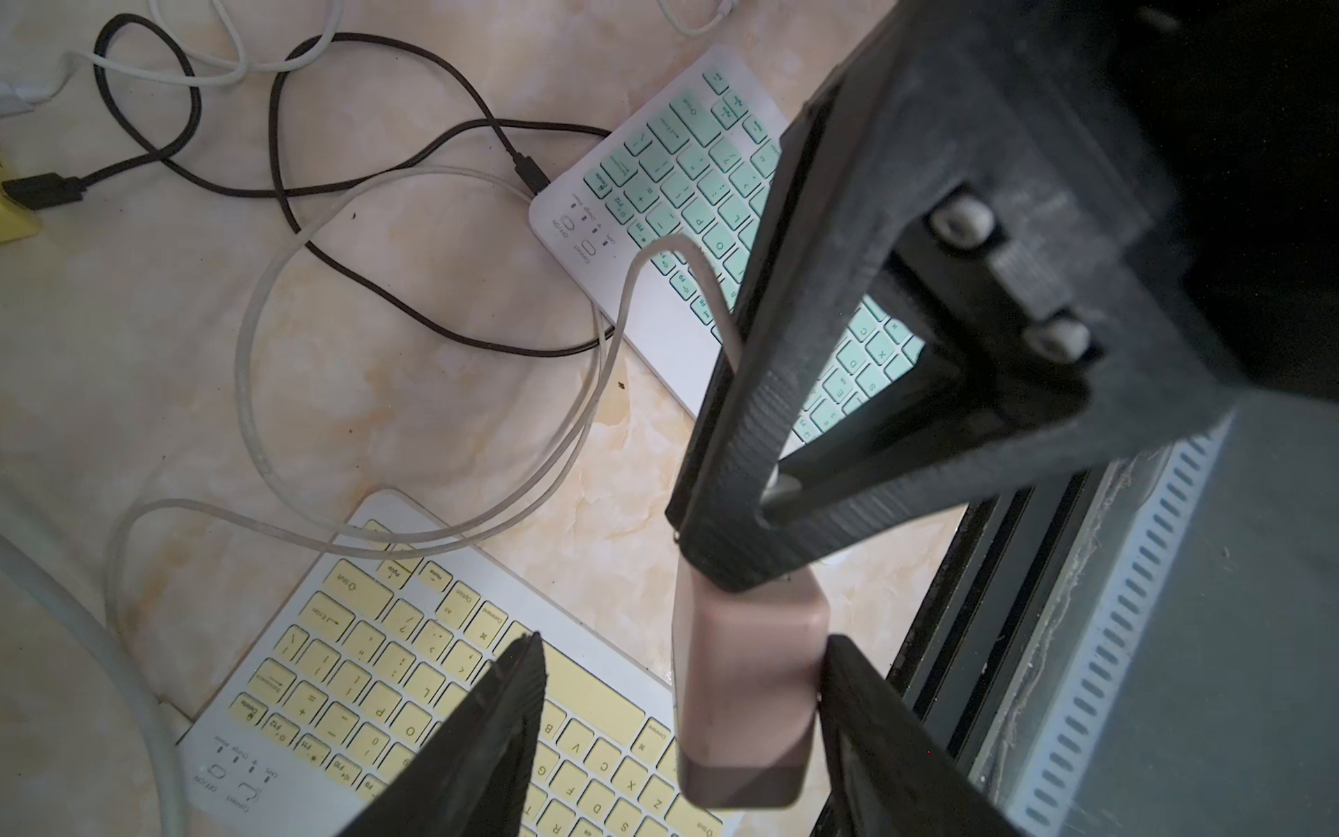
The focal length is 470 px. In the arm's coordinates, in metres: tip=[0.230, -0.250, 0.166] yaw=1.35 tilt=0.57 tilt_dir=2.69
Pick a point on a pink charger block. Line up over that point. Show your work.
Pink charger block: at (746, 696)
Where the gripper would land: (675, 666)
Offset right in the picture ≈ 0.011 m
Offset up in the picture ≈ -0.001 m
Picture right, in the arm's axes = (cos(yaw), sin(yaw)) = (cos(1.35), sin(1.35)) = (0.219, 0.976)
Picture up, in the arm's axes = (-sin(yaw), cos(yaw)) = (-0.976, 0.219)
Move = offset right × picture right + offset up × picture up = 0.011 × (0.219, 0.976) + (-0.001) × (-0.976, 0.219) = (0.003, 0.011) m
Goal = tip + move = (0.230, -0.250) + (0.003, 0.011) = (0.233, -0.239) m
Length of the move = √(0.003² + 0.011²) = 0.011 m
Lined up already (within 0.02 m)? 0.011 < 0.02, so yes
